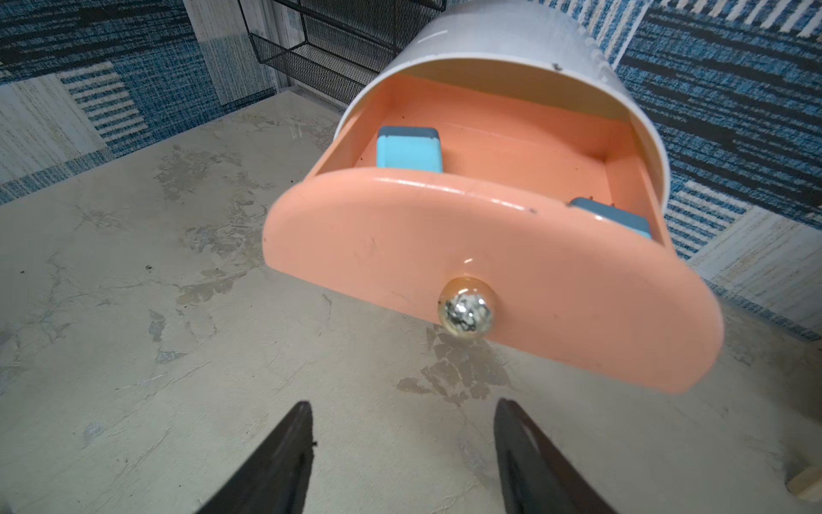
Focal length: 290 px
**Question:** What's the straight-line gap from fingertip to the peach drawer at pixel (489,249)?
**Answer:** approximately 5.9 centimetres

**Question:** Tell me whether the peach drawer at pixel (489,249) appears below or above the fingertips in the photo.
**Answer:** above

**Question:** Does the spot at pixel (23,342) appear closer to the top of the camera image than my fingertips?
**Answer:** yes

